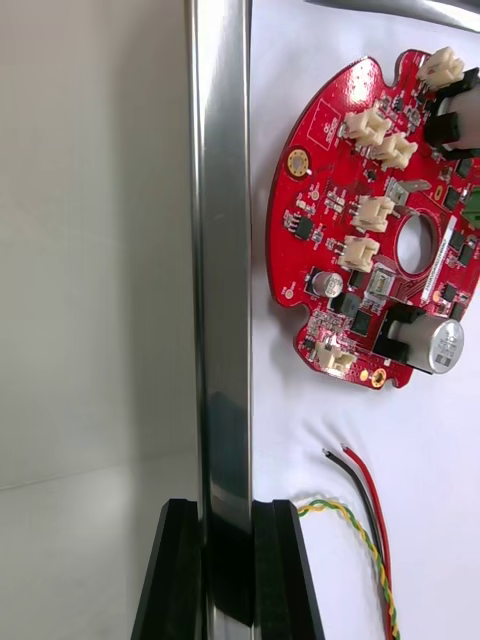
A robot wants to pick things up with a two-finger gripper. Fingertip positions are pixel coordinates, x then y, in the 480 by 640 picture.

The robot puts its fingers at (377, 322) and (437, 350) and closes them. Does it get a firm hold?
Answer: Yes

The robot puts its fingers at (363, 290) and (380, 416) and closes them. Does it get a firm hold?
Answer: No

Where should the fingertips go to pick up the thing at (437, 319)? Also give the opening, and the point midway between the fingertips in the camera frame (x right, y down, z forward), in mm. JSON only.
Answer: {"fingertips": [[384, 385], [432, 290]], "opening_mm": 43, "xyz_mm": [72, 7, 159]}

